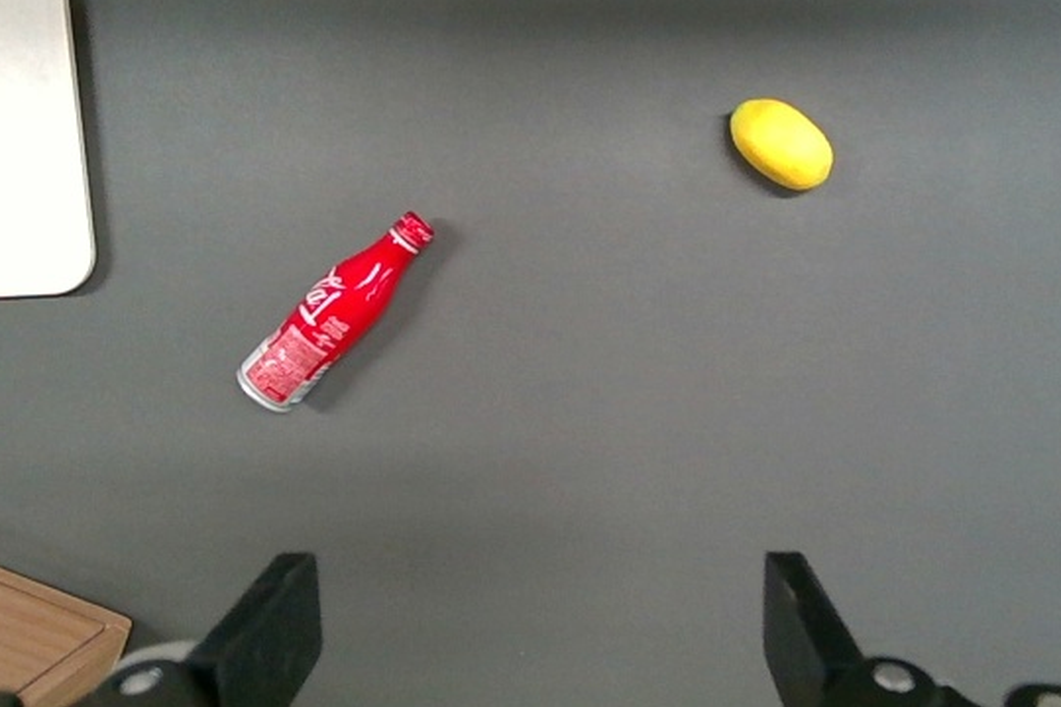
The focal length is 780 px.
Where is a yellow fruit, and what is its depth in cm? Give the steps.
Location: (782, 142)
Opposite edges: (738, 107), (826, 182)
Size in pixels = √((826 − 738)² + (182 − 107)²) = 116 px
Real size ≈ 8.1 cm
Distance = focal length × real size ÷ size in pixels = 780 × 8.1 ÷ 116 = 54.5 cm
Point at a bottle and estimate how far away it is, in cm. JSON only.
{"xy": [333, 317], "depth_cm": 54.1}
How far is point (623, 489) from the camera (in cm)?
61.0
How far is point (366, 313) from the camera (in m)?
0.547
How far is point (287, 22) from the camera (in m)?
0.564
